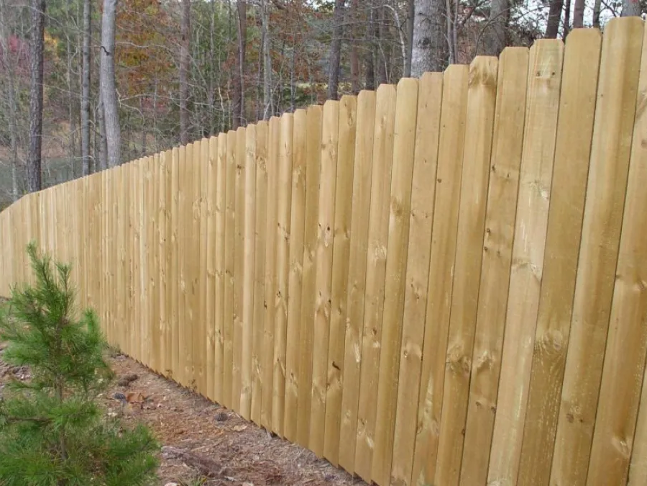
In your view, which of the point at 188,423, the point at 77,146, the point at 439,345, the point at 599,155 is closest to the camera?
the point at 599,155

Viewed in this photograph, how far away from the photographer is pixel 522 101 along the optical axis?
189cm

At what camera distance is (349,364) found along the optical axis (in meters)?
2.68

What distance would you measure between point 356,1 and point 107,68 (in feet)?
19.0

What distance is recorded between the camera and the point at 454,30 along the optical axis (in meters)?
6.99

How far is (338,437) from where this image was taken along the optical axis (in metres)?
2.79

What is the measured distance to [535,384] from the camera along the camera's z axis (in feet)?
6.20

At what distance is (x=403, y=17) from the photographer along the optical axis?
37.0 feet

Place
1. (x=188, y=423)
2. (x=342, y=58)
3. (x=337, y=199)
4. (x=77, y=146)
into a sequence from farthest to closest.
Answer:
(x=77, y=146) > (x=342, y=58) > (x=188, y=423) > (x=337, y=199)

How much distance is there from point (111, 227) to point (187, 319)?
1604 mm

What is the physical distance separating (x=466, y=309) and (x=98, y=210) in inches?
171

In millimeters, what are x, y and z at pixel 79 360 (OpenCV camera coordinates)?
(-879, 422, 1995)

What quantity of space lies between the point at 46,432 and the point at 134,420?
199 cm

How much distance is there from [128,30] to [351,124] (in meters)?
16.7

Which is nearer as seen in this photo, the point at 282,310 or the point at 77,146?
the point at 282,310

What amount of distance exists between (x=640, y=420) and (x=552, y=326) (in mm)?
359

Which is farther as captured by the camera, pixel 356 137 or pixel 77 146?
pixel 77 146

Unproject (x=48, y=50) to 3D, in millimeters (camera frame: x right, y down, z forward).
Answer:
(-11789, -8257, 23724)

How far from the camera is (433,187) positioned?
87.0 inches

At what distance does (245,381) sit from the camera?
348 centimetres

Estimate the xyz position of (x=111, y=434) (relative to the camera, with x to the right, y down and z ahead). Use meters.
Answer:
(-0.78, 0.70, 2.03)

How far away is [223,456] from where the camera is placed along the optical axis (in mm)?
3109

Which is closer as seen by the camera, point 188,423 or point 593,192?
point 593,192
